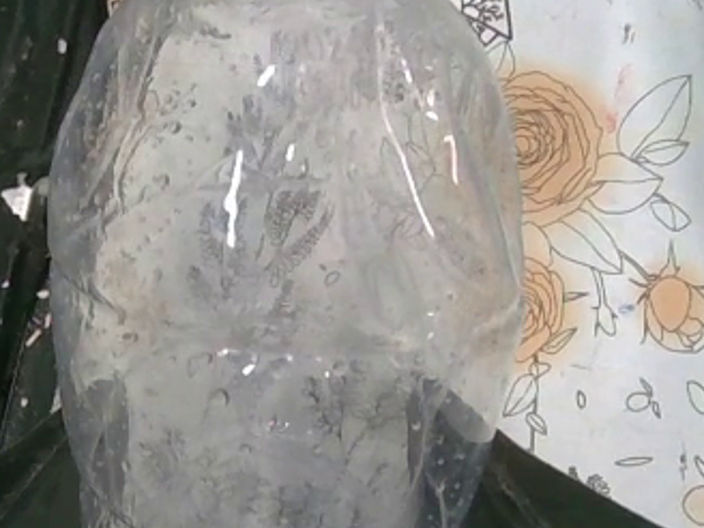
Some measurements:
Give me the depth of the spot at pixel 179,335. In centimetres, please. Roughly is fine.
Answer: 8 centimetres
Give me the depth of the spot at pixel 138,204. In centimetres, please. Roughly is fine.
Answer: 8 centimetres
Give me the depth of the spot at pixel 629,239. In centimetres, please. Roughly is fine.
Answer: 22 centimetres
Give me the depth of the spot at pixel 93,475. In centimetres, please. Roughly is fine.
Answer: 9 centimetres
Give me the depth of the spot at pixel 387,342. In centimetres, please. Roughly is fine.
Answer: 8 centimetres
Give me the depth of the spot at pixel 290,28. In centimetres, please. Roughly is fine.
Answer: 8 centimetres
